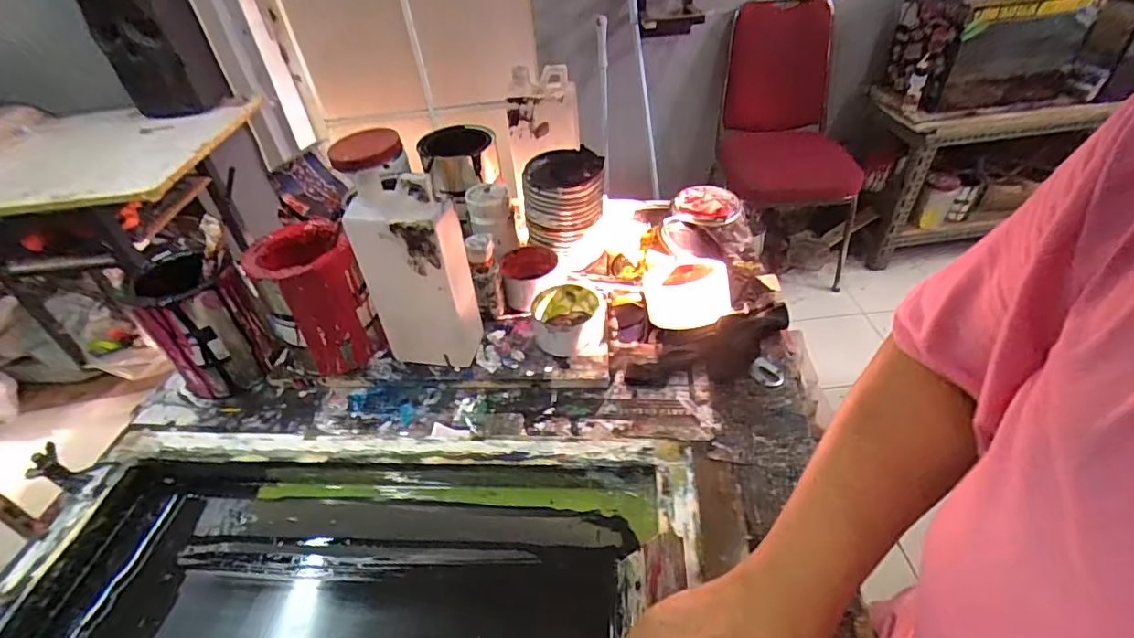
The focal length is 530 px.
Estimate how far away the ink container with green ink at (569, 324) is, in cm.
62.5
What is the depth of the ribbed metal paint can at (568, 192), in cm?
71.0
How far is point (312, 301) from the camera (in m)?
0.556
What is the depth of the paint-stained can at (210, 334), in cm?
60.5
